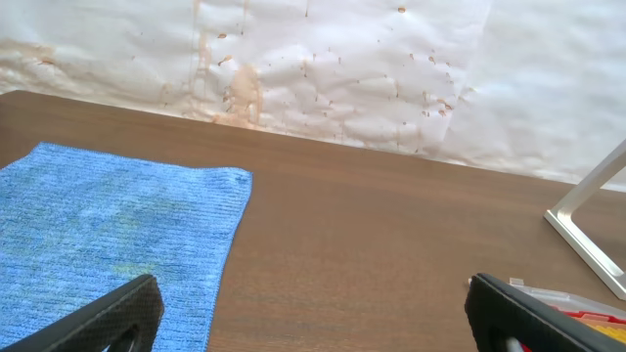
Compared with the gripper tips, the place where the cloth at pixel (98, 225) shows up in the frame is higher.
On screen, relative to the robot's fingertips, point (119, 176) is higher.
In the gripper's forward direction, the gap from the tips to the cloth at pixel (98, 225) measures 18 centimeters.
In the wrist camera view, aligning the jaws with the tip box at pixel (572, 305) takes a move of 28 centimeters to the right and 20 centimeters down.
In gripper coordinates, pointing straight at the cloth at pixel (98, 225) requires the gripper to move down.
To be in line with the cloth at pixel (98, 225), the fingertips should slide 23 centimeters to the left.
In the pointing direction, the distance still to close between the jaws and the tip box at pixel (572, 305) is 19 centimeters.
